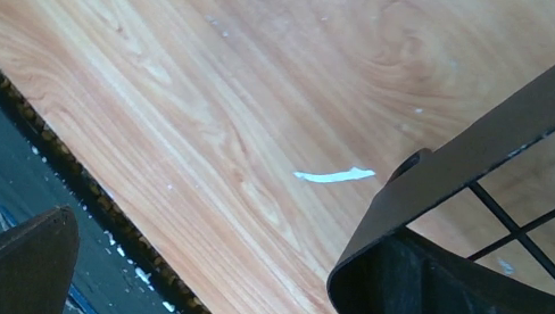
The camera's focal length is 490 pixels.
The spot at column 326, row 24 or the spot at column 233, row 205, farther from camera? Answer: The spot at column 233, row 205
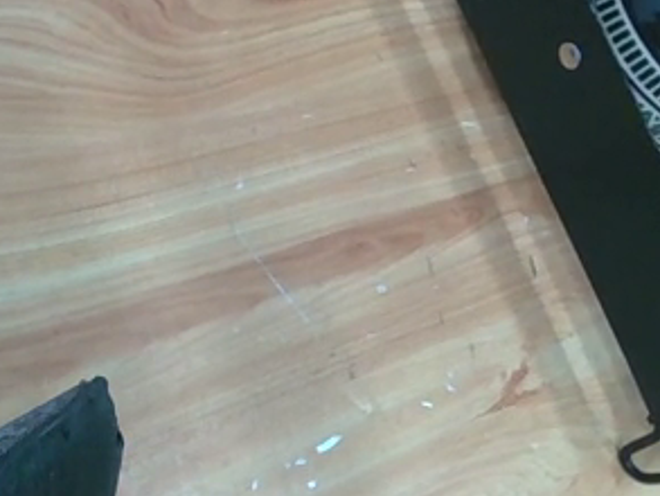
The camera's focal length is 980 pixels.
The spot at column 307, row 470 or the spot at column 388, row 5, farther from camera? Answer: The spot at column 388, row 5
